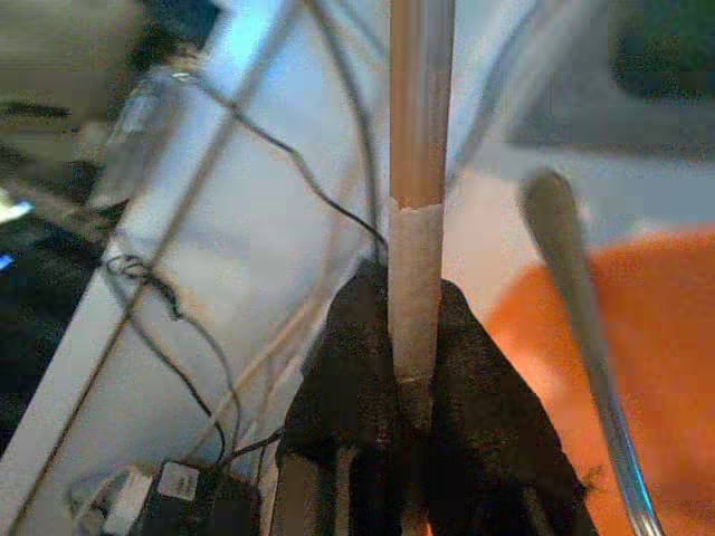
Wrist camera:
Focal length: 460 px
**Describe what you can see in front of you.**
Your dark gripper is at the bottom, with a long brown and tan rod running upward from it over a pale surface. Several cables and a black box-like item lie on the left, while a shiny metal handle and a bright orange object are on the right. The picture is somewhat blurry.

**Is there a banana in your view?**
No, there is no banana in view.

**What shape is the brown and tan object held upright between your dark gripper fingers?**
Long, straight and rod-like.

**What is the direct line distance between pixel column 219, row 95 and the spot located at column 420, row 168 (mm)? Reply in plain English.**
Somewhere around 343 millimetres.

